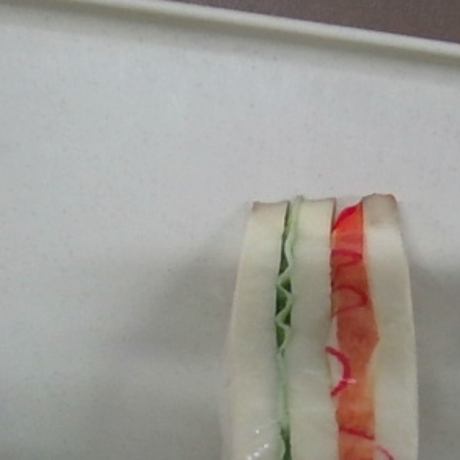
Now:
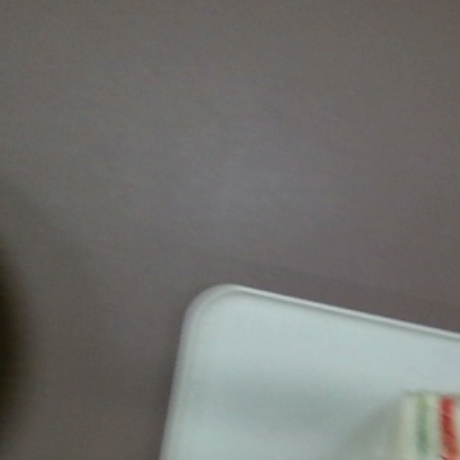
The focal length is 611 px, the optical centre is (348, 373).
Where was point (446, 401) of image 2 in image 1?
[345, 212]
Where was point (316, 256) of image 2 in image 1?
out of view
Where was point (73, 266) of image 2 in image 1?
out of view
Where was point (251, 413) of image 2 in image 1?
out of view
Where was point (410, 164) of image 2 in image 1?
out of view
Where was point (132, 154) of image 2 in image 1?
out of view
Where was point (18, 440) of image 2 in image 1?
out of view
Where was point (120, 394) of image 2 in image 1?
out of view
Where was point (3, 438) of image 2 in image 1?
out of view
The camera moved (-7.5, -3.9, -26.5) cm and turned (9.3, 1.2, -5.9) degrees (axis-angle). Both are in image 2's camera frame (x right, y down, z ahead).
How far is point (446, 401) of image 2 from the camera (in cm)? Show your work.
Match in image 1: (345, 212)
Lens distortion: small
Without the rotation = (345, 212) rotated by (-9.3, -1.2, 5.9) degrees = (344, 314)
Shift in x = 344 - 446 = -102 px
Pixels from centre = 344 - 348 = -4 px
Depth = (focal length * move right - pixels from centre * move ahead) / shift = (611 * (-7.5) - (-4) * (-26.5)) / (-102) = (-4582.5 - 106) / (-102) = -4688.5 / (-102) = 46.0 cm
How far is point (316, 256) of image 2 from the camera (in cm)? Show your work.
Match in image 1: out of view, so can't triangulate
Estimated depth ~ 44.4 cm
